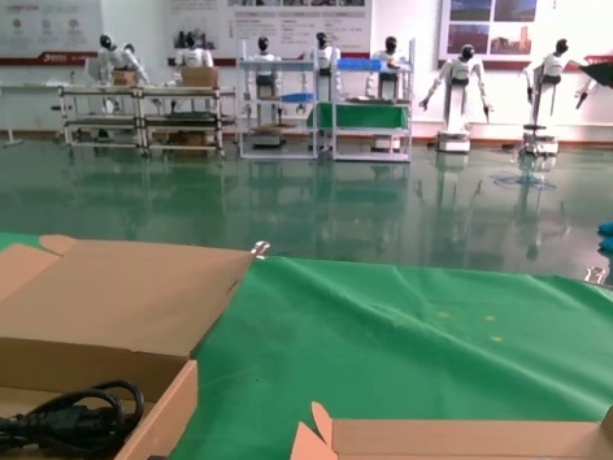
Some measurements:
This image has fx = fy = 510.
### Find the depth of the surface at 507,127.
A: 3.16 meters B: 5.47 meters C: 1.83 meters D: 1.06 meters
B

### What's the distance to the surface at 83,346 from the camera position?
A: 0.68 meters B: 1.39 meters C: 0.47 meters D: 0.97 meters
C

### I'm trying to tell which is farther from the camera, the surface at 160,4 or the surface at 44,170.
A: the surface at 44,170 B: the surface at 160,4
B

### What's the depth to the surface at 140,89?
A: 9.06 meters B: 2.93 meters C: 15.93 meters D: 5.15 meters
D

### Tell me the distance between the camera and the surface at 160,14.
A: 11.21 meters B: 5.74 meters
B

### In this picture, how far from the camera is the surface at 369,420?
A: 0.73 meters B: 0.45 meters C: 1.18 meters D: 0.28 meters
B

### How far apart, point to point, are the surface at 369,420 and the surface at 160,4?
A: 6.09 meters B: 3.17 meters
A

